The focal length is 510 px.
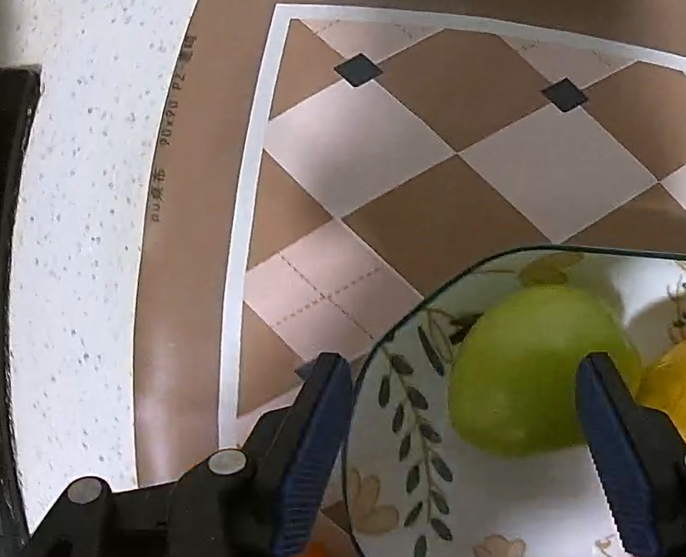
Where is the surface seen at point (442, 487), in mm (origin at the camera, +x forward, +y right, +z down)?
(178, 34, 79)

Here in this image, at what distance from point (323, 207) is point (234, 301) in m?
0.051

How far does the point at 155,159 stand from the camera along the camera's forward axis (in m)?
0.202

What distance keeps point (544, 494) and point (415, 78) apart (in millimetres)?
169

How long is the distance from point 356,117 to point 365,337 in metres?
0.083

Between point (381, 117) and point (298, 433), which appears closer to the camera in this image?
point (298, 433)

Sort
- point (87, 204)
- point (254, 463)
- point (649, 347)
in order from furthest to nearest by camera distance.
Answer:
1. point (87, 204)
2. point (649, 347)
3. point (254, 463)

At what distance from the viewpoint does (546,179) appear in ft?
0.580

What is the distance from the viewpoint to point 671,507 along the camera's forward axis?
2.38 inches

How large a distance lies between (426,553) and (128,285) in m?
0.160

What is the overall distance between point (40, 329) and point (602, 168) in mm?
262

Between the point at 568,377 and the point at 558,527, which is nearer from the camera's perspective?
the point at 568,377

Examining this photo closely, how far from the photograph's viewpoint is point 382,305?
18.9 centimetres

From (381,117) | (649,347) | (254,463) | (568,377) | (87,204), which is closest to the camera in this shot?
(254,463)

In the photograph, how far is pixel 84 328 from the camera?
0.213 metres

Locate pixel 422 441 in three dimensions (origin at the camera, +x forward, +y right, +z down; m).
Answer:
(0.177, 0.027, 0.059)

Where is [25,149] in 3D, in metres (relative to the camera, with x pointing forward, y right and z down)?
(0.219, -0.167, -0.058)

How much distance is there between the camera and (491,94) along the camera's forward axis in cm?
18.0

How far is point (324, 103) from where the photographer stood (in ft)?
0.626

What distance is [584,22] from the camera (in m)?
0.171

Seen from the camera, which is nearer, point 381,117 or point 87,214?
point 381,117

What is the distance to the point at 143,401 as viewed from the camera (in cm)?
20.7

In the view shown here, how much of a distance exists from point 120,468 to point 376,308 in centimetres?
14.5
